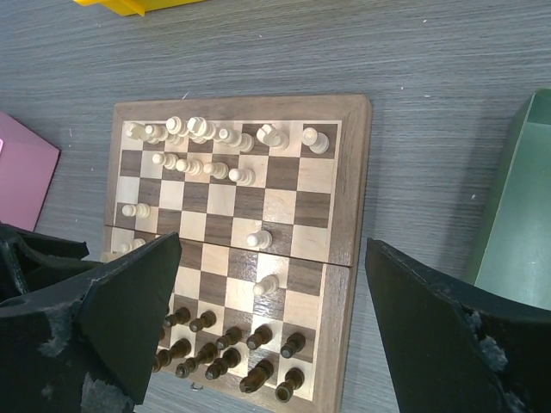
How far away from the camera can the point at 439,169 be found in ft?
0.900

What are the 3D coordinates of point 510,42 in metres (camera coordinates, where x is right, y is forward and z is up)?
(0.180, 0.256, 0.126)

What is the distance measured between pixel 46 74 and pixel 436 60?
504 millimetres

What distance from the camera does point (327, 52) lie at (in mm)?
312

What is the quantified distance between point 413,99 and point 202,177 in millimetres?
205

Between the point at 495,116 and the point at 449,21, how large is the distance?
0.286ft

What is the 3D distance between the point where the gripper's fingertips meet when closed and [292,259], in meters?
0.150

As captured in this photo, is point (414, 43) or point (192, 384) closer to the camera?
point (414, 43)

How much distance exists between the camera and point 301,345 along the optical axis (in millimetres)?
287

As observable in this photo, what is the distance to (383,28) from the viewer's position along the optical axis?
293 millimetres

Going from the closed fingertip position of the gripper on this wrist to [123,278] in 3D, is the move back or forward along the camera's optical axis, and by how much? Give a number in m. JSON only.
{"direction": "back", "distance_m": 0.052}

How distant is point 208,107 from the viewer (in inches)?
13.14

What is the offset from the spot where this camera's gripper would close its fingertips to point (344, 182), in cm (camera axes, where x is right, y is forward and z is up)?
(5.9, 13.0, 3.7)

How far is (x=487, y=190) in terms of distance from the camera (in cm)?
26.1

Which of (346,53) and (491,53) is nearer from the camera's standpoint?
(491,53)

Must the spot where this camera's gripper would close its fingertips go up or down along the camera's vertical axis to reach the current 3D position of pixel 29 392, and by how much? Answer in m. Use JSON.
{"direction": "down", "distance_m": 0.018}

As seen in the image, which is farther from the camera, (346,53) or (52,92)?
(52,92)

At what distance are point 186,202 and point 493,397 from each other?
12.16 inches

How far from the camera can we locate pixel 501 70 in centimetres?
25.9

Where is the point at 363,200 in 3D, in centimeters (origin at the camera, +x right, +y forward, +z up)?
(7.6, 29.4, 0.5)

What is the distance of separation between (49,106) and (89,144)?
0.104 m

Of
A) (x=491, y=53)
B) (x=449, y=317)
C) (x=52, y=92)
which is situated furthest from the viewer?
(x=52, y=92)

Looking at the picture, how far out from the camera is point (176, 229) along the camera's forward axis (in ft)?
1.133

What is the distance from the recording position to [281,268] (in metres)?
0.299

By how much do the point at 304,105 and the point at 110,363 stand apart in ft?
0.828

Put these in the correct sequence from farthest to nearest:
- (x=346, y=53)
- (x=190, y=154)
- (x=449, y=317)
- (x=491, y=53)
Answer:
(x=190, y=154) > (x=346, y=53) > (x=491, y=53) > (x=449, y=317)

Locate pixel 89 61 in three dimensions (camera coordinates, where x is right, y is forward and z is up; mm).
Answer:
(-245, 438, 190)
